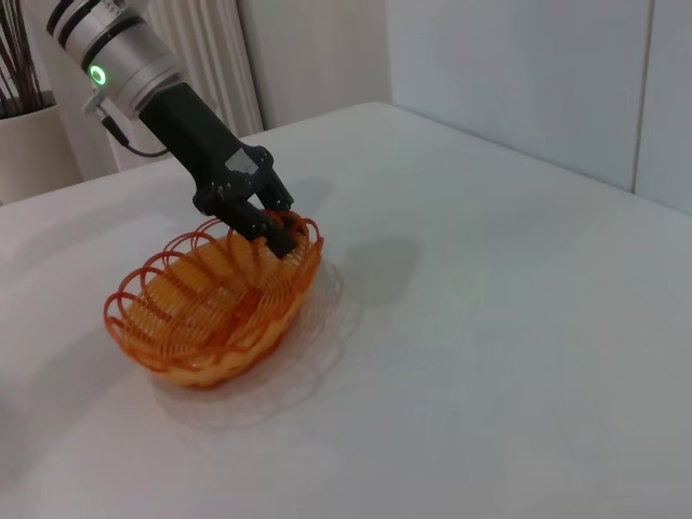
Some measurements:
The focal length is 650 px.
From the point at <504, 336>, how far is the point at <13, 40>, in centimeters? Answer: 171.1 cm.
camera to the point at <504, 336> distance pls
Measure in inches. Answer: 16.3 in.
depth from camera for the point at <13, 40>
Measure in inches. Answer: 66.5 in.
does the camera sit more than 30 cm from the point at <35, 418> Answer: Yes.
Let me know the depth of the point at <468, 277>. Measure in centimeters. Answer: 48.0 cm.
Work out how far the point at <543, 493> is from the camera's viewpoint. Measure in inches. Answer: 12.2 in.
